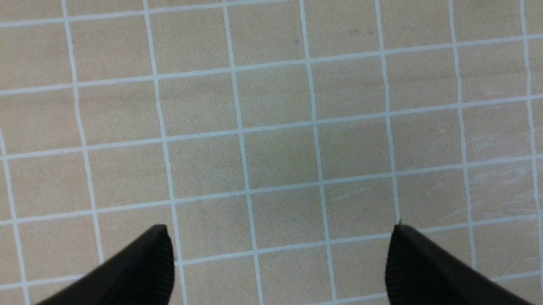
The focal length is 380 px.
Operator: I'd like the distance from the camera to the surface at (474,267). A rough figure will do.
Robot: Approx. 0.26 m
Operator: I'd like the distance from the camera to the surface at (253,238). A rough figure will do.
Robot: Approx. 0.25 m
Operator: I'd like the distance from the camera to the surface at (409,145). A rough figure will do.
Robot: Approx. 0.25 m
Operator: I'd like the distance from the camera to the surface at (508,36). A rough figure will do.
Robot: Approx. 0.25 m
